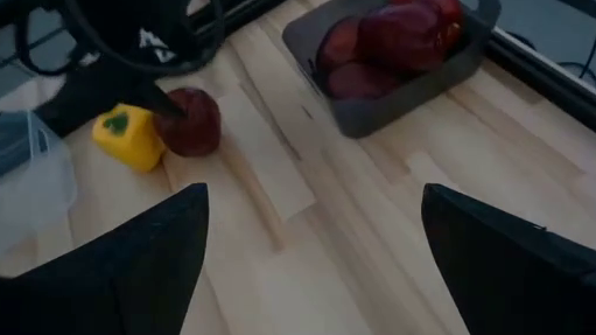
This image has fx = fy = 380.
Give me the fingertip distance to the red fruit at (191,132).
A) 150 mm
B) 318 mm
B

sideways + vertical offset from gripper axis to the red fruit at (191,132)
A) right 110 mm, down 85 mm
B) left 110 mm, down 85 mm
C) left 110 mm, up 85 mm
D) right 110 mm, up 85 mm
B

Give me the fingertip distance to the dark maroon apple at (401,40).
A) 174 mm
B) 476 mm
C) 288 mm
C

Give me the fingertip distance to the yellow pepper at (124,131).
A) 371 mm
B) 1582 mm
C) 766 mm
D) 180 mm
A

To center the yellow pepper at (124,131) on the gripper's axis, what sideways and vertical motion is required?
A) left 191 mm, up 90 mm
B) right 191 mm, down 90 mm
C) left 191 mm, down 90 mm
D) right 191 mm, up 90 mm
C

